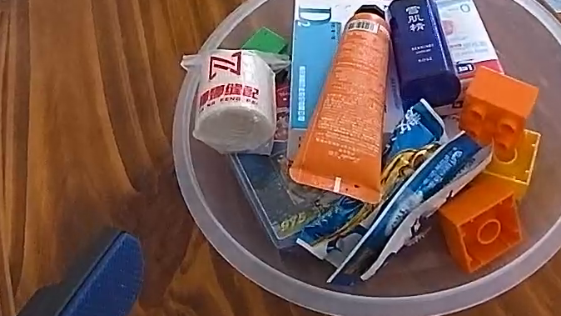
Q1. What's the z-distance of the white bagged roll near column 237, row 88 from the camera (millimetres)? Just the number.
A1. 235

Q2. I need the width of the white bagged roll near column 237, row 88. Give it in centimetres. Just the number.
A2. 3.8

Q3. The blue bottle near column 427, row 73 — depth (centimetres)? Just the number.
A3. 23.4

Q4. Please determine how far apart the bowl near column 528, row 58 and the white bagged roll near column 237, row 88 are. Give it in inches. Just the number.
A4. 6.7

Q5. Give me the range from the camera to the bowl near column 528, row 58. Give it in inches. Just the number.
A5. 11.7

